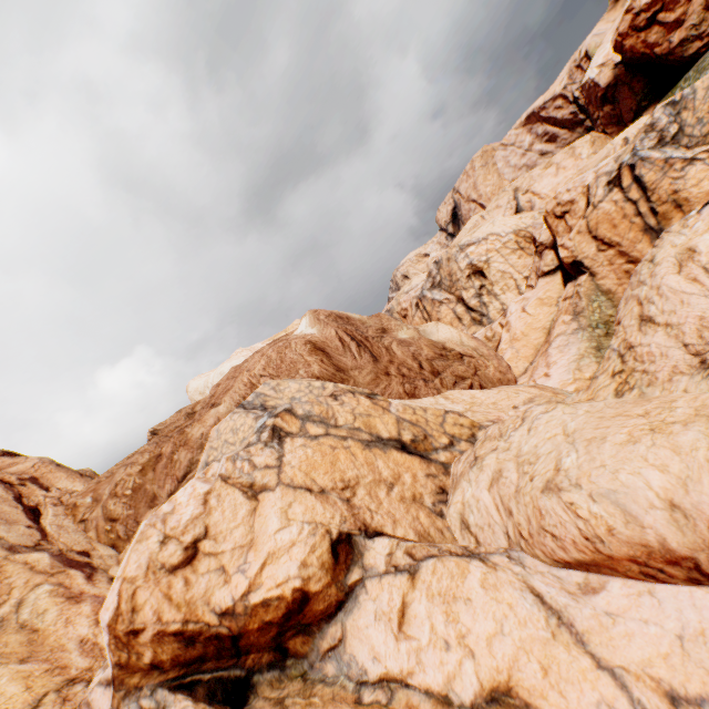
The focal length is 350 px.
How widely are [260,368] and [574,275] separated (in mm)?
21847

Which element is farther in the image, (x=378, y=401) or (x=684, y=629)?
(x=378, y=401)

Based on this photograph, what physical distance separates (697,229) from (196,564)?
11.9m

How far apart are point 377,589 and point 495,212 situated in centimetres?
5950

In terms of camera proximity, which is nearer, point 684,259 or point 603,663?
point 603,663

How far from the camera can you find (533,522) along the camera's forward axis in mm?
6332

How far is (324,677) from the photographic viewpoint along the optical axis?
21.0ft

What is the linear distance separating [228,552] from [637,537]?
706 cm

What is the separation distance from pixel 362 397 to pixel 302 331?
20.4ft

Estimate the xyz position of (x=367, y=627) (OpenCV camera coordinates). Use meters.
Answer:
(0.22, 4.80, 6.23)

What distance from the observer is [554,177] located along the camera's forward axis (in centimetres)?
4966

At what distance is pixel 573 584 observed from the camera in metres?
5.69

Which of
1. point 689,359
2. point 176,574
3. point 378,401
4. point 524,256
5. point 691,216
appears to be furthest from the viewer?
point 524,256

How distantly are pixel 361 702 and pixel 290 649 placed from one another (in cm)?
180

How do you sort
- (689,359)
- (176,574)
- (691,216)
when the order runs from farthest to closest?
(691,216) > (176,574) > (689,359)

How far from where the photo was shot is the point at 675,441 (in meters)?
4.98

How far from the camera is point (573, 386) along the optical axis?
1973 cm

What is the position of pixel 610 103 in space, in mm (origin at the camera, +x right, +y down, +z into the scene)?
(39540, -38686, 54656)

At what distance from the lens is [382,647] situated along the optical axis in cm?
595

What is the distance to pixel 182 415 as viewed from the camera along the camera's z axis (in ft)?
63.3

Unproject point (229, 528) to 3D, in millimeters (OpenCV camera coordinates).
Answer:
(-2675, 3745, 7609)

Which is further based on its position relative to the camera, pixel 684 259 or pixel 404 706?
pixel 684 259

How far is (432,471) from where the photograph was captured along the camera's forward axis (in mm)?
9773
